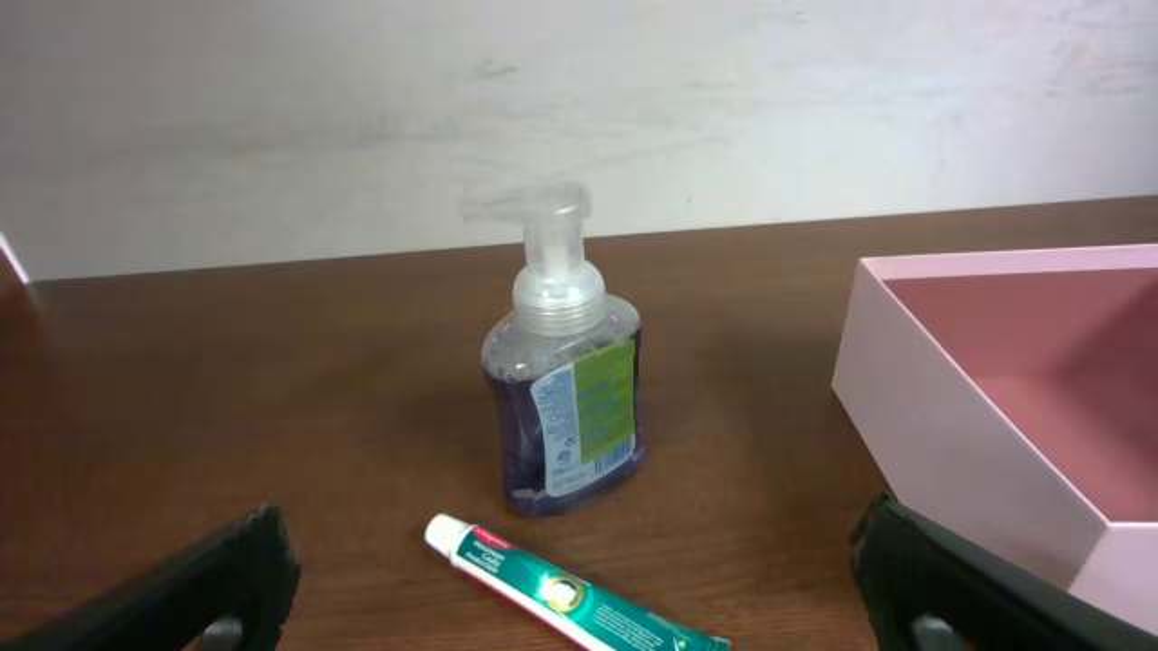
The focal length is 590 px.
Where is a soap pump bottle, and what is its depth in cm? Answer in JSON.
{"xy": [561, 346], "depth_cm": 25.7}
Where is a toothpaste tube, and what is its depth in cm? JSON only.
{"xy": [601, 621], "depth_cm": 24.1}
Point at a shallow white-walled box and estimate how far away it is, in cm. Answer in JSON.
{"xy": [938, 391], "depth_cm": 26.1}
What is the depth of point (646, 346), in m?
0.439
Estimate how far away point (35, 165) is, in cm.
54.8
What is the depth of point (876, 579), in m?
0.089
